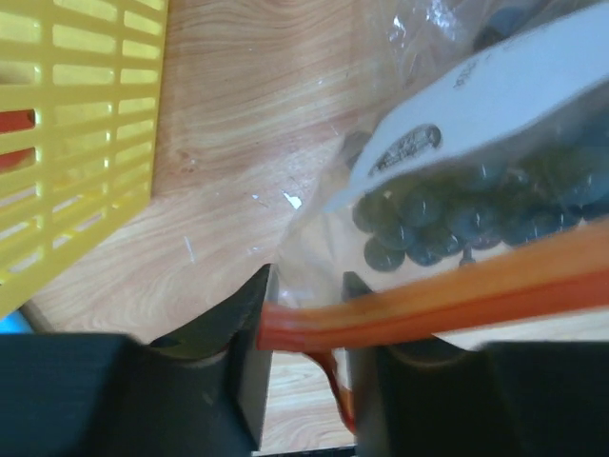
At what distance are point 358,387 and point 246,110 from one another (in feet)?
0.653

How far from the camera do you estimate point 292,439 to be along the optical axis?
1.092ft

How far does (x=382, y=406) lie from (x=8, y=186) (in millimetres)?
153

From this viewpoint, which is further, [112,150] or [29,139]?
[112,150]

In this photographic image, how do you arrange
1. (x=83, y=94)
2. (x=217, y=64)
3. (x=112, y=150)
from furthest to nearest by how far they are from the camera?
(x=217, y=64)
(x=112, y=150)
(x=83, y=94)

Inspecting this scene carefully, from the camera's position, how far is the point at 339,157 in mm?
248

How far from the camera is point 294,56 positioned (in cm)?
23.2

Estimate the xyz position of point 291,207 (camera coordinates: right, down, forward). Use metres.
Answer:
(-0.013, -0.018, 0.265)

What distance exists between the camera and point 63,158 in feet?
0.535

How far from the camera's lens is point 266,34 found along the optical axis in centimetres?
23.0

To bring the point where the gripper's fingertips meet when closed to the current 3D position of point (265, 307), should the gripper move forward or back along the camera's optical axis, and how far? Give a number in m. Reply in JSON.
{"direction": "back", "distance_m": 0.040}

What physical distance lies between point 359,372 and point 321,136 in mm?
178

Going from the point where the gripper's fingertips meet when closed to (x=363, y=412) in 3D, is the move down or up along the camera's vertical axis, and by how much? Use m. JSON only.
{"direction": "down", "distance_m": 0.025}

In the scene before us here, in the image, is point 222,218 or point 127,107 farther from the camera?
point 222,218

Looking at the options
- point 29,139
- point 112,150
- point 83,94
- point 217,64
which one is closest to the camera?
point 29,139

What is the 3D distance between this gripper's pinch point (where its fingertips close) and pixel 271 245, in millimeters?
129

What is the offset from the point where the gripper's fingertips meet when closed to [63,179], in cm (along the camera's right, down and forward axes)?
(-11.2, -4.2, 1.8)

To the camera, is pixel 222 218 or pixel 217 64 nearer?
pixel 217 64

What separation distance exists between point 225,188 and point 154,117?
6.6 cm

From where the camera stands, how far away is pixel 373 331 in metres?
0.085

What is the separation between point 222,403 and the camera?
6.4 cm

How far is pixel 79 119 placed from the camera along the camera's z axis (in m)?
0.168

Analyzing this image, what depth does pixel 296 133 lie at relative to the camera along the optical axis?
0.809 ft

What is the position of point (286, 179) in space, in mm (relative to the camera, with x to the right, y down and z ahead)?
(-16, -36, 258)

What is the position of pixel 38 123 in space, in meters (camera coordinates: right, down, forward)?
(-0.107, -0.043, 0.145)

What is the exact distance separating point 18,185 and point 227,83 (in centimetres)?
14.1

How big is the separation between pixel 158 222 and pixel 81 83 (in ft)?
0.445
